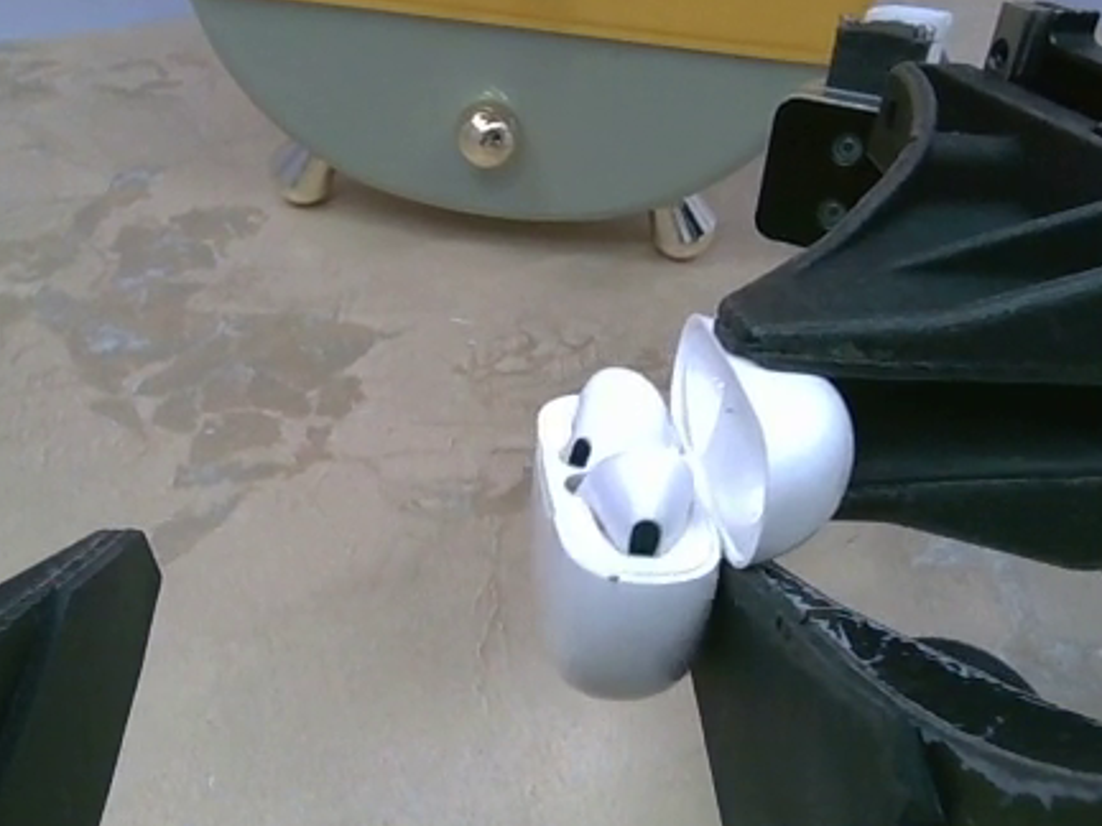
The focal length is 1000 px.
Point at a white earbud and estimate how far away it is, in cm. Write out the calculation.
Location: (639, 490)
Edge pixels: (599, 527), (690, 469)
Apparent size = √((690 - 599)² + (527 - 469)²) = 108 px
True size ≈ 1.3 cm
Distance from the camera = focal length × true size / apparent size = 1000 × 1.3 / 108 = 12.0 cm
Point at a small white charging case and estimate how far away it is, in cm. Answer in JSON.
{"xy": [764, 432], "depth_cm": 11.8}
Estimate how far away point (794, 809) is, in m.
0.097
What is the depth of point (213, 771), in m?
0.239
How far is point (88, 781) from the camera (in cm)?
12.2
